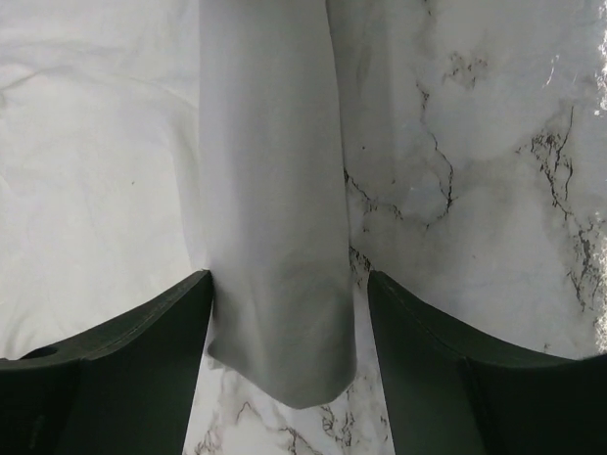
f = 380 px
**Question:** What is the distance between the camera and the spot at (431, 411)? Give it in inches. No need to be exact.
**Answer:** 3 inches

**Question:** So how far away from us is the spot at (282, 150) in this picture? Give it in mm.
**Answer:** 120 millimeters

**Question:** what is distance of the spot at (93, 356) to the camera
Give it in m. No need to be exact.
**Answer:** 0.07 meters

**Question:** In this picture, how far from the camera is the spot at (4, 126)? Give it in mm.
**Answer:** 263 millimeters

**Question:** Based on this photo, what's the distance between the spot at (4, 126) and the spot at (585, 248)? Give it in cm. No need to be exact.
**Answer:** 34 centimeters

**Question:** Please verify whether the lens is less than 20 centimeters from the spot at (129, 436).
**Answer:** Yes

